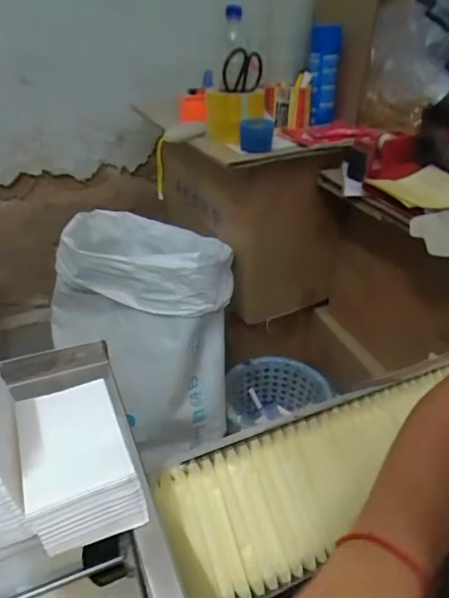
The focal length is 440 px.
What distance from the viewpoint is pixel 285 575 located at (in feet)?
1.262

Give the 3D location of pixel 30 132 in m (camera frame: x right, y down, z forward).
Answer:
(-0.550, -0.472, 1.258)

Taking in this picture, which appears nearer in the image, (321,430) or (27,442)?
(27,442)

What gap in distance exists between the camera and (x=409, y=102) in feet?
3.131

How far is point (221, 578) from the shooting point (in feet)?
1.218

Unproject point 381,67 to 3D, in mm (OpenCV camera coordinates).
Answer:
(323, -477, 915)

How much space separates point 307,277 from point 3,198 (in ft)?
3.253

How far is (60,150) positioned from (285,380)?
950 millimetres

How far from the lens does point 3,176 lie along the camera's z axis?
4.482 feet

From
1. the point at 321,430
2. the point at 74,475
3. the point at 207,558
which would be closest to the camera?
the point at 74,475

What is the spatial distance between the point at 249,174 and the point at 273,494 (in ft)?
1.889

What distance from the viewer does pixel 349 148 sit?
34.45 inches

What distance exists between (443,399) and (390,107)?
0.852 m

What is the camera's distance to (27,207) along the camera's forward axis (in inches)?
56.78

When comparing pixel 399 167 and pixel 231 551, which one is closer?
pixel 231 551

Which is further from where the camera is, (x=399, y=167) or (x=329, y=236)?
(x=329, y=236)

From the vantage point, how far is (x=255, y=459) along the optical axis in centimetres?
40.8

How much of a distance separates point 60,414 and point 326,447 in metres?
0.251

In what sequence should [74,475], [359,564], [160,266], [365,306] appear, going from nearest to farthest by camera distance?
[359,564]
[74,475]
[160,266]
[365,306]

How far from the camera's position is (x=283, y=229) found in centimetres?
98.3

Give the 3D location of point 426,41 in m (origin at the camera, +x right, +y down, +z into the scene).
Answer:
(0.420, -0.535, 0.920)

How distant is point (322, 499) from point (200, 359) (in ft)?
1.694

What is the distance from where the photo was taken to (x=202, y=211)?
1.070 meters
